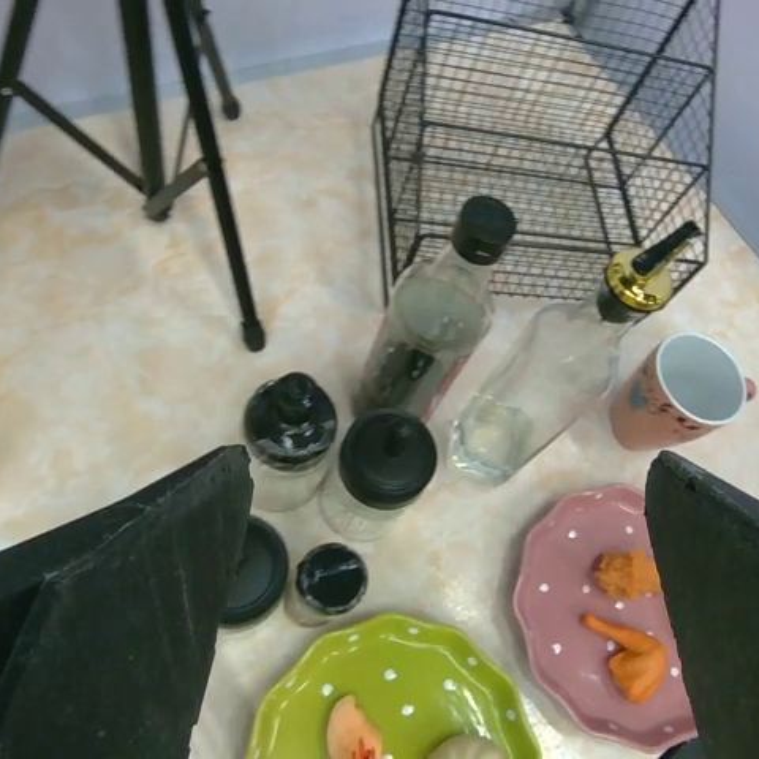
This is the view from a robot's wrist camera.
Q: To get the pink cup out of the picture by the longest sideways route, do I slide it left or right?
A: Left.
Q: Which way should the camera pan to push the pink cup out of the frame as quickly as possible: right or left?
A: Left.
